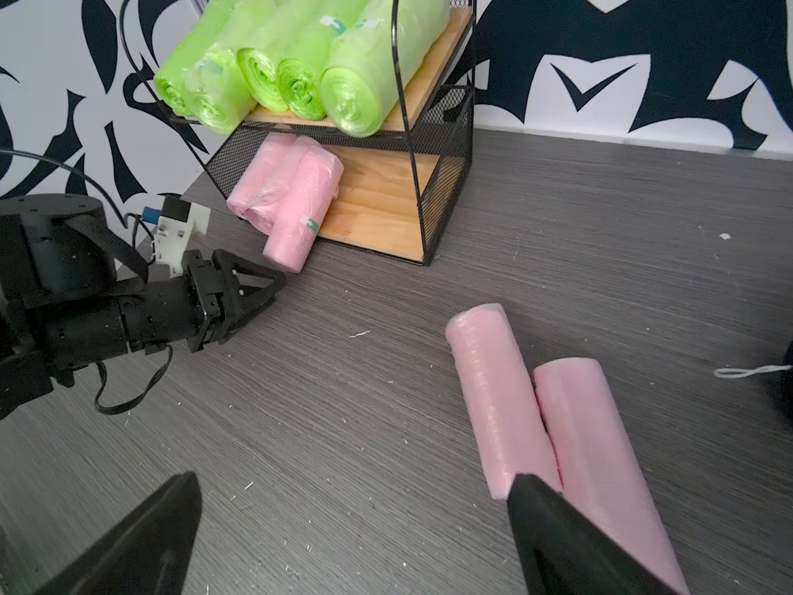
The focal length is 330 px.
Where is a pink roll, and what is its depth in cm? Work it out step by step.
Location: (514, 447)
Endpoints: (468, 412), (533, 394)
Size in the image = sqrt((533 - 468)^2 + (412 - 394)^2) = 67 px
Real size ≈ 4.9 cm
Depth = focal length * real size / size in the image = 330 * 4.9 / 67 = 24.1 cm
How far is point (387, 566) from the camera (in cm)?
26.0
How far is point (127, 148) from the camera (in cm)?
55.7
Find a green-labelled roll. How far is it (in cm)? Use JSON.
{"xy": [359, 85], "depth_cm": 22.1}
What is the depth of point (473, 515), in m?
0.260
